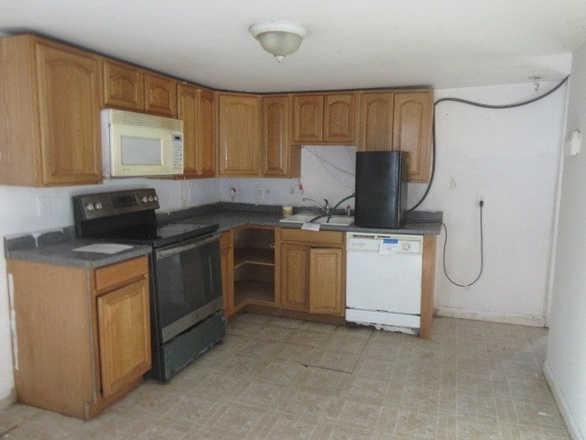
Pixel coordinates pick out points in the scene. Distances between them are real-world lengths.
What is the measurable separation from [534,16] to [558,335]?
72.5 inches

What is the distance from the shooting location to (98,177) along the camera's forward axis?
9.12 ft

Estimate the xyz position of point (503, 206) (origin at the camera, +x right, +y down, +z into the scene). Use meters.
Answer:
(1.82, -0.12, 3.87)

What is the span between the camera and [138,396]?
8.81ft

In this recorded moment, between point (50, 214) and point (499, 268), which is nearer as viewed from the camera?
point (50, 214)

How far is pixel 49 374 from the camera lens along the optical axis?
2.50 meters

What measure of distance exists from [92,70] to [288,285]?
7.45 ft

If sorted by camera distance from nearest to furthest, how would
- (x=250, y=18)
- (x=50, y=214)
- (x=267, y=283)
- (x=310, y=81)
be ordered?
1. (x=250, y=18)
2. (x=50, y=214)
3. (x=310, y=81)
4. (x=267, y=283)

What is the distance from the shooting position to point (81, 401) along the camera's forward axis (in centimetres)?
243

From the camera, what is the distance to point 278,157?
13.7 ft

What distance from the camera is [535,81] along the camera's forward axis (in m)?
3.57

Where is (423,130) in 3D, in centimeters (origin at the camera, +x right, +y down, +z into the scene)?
(109, -75, 373)

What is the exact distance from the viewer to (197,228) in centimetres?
319

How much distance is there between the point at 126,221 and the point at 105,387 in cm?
125

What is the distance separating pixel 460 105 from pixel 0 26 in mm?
3364

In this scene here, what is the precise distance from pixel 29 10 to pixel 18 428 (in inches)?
82.4

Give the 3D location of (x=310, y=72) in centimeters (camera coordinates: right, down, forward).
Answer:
(13, -109, 331)

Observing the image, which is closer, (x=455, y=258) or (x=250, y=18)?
(x=250, y=18)

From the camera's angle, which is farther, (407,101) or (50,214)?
(407,101)

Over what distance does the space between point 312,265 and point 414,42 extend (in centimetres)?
195

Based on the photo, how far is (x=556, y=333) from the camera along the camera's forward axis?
9.08 feet

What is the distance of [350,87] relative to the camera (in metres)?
3.85

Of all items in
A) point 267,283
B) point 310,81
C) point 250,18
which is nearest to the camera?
point 250,18
